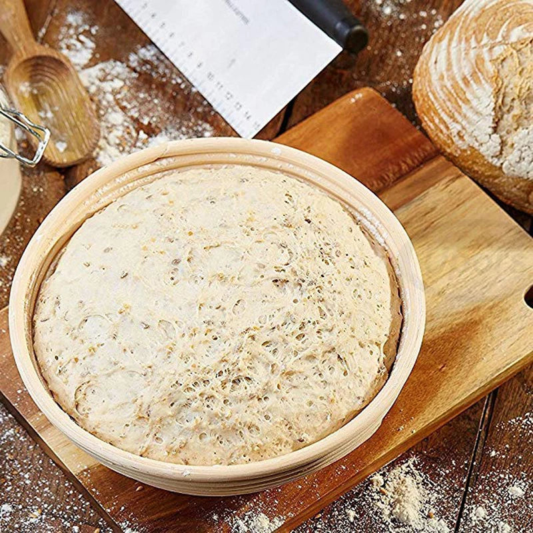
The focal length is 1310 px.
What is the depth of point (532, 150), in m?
0.899
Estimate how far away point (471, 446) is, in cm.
88.9
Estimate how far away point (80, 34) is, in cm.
105.3
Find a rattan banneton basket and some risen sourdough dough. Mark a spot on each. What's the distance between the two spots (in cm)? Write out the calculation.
Rattan banneton basket: at (212, 157), depth ~ 85.9 cm
Risen sourdough dough: at (218, 318), depth ~ 76.3 cm
Gap in the image plane ~ 10.2 cm
Depth gap = 85.9 - 76.3 = 9.6 cm
Total distance = sqrt(gap in the image plane**2 + depth gap**2) = sqrt(10.2**2 + 9.6**2) = 14.0 cm
